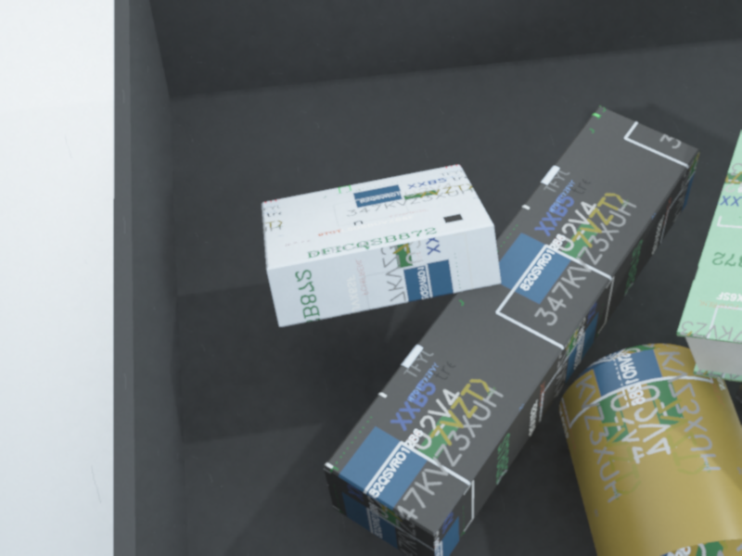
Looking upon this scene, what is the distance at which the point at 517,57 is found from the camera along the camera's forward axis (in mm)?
606

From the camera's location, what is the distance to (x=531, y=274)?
441 mm

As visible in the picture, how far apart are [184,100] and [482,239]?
226 mm

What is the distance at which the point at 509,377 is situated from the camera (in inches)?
16.42

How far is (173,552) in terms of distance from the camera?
404mm

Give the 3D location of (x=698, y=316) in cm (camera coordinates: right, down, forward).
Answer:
(11.2, 1.3, 40.0)

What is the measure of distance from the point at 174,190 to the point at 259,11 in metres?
0.095

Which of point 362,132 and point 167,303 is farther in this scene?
point 362,132

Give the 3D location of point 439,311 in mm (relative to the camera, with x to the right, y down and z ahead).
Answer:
(30, 15, 512)

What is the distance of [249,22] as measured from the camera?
564mm

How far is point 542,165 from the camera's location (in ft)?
1.849

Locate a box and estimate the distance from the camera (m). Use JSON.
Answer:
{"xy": [377, 245], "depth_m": 0.428}

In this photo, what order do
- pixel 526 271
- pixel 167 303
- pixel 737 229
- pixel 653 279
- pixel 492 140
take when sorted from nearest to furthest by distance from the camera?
pixel 737 229, pixel 526 271, pixel 167 303, pixel 653 279, pixel 492 140

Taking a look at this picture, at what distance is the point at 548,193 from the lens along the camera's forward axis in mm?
462

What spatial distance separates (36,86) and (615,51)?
301 mm

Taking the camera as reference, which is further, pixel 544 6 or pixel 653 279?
pixel 544 6

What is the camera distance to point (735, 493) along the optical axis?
0.392 m

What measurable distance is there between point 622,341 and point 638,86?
158 mm
